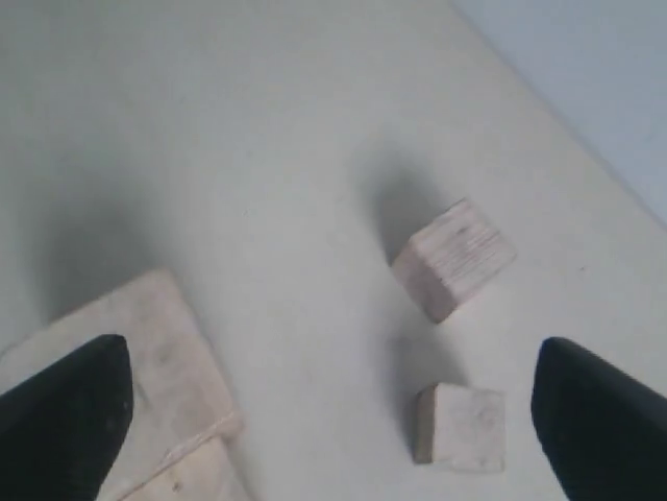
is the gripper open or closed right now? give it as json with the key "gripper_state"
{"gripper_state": "open"}

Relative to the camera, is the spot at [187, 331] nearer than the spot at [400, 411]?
yes

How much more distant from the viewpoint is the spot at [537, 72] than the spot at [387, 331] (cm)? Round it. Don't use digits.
nine centimetres

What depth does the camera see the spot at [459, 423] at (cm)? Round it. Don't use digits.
twenty-eight centimetres

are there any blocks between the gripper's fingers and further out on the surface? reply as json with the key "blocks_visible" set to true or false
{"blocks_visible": true}

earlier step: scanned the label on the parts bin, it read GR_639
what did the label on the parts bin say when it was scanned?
GR_639

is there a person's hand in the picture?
no, no hand in view

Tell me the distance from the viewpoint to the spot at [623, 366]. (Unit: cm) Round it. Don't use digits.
thirty-four centimetres

